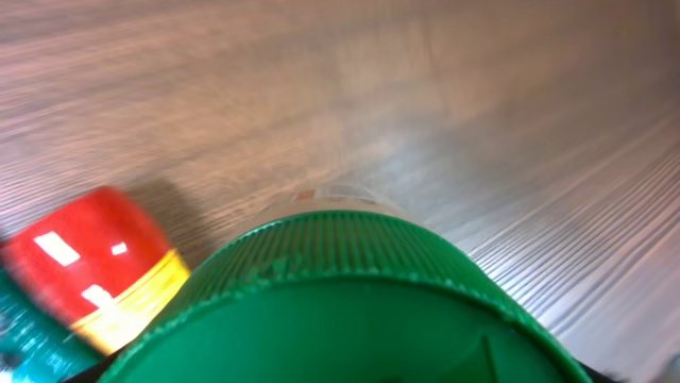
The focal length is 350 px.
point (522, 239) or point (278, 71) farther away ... point (522, 239)
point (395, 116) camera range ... 305 mm
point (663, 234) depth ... 454 mm
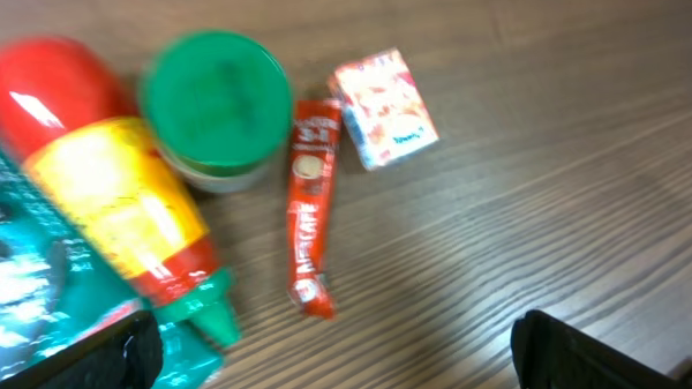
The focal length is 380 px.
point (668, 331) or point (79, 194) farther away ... point (668, 331)
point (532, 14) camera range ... 358 mm
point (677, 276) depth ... 369 mm
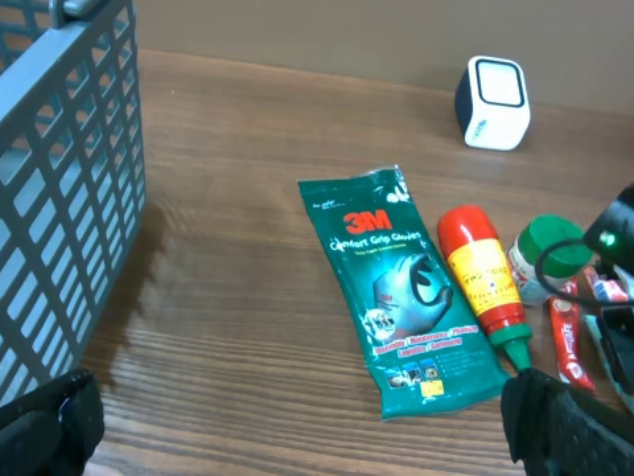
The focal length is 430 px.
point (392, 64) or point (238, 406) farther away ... point (392, 64)
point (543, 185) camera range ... 621 mm
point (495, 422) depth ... 393 mm
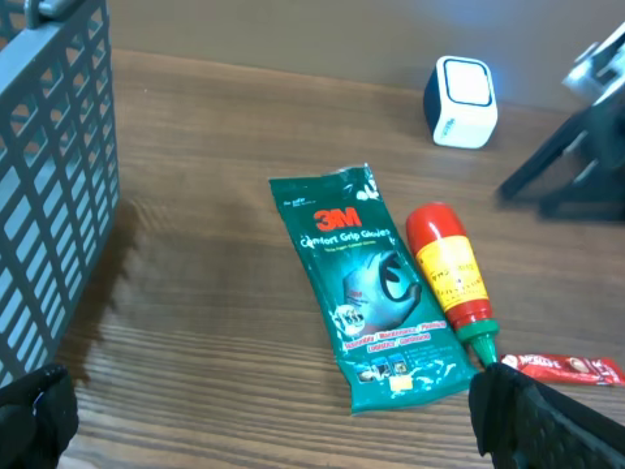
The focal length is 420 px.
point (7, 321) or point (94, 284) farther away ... point (94, 284)
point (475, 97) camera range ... 645 mm
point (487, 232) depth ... 566 mm
